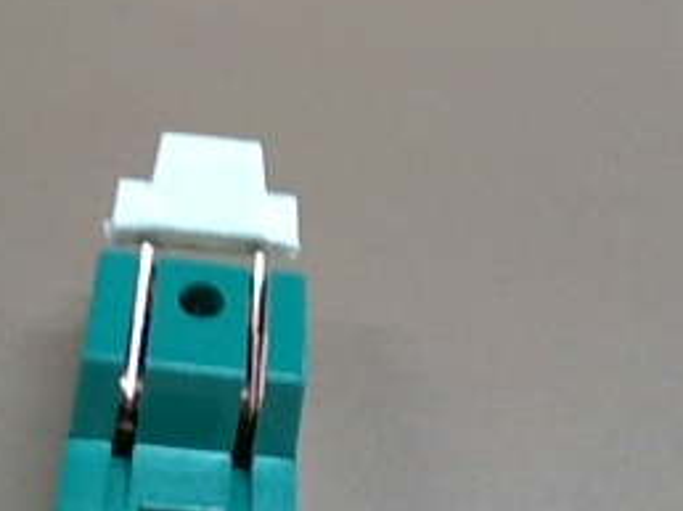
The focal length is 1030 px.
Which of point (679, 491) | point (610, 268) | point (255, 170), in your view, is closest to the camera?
point (255, 170)

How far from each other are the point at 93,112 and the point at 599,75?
174 millimetres

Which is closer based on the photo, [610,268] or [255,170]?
[255,170]

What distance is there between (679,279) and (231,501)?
0.16 metres

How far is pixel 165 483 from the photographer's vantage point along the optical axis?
178 mm

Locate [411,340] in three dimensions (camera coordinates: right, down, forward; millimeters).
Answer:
(17, 21, 256)

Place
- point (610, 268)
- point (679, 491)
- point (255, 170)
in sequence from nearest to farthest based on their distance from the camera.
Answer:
point (255, 170)
point (679, 491)
point (610, 268)

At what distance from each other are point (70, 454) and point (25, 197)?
9.9 centimetres

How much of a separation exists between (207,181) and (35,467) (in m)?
0.07

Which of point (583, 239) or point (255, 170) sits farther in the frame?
point (583, 239)

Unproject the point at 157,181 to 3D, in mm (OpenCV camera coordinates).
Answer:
(-38, -15, 210)

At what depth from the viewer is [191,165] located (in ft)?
0.71

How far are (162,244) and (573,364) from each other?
11.5cm

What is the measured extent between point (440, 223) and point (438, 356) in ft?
0.15

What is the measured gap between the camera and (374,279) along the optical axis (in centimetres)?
26.7

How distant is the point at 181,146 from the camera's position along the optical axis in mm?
220

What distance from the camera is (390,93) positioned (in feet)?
1.05

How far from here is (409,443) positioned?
236 millimetres

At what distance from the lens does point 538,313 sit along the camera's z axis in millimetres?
273

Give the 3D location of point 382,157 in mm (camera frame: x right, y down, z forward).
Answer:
(12, -29, 301)

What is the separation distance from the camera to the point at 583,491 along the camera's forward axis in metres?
0.24

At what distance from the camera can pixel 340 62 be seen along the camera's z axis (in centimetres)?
32.8

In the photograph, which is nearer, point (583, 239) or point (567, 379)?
point (567, 379)
